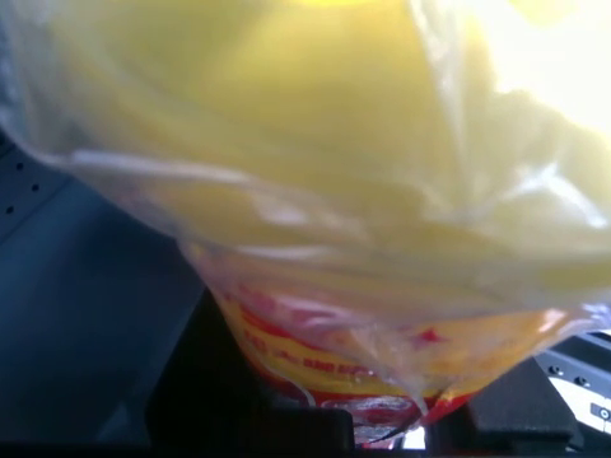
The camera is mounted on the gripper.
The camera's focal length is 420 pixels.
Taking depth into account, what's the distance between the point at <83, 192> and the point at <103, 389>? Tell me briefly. roughly 164 mm
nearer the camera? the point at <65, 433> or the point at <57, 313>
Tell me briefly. The point at <65, 433> is closest.
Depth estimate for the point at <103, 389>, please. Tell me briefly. Somewhere near 252 mm.
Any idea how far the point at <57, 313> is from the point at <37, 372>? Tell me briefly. Around 39 mm.
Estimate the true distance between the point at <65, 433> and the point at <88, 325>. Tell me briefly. Looks like 66 mm.
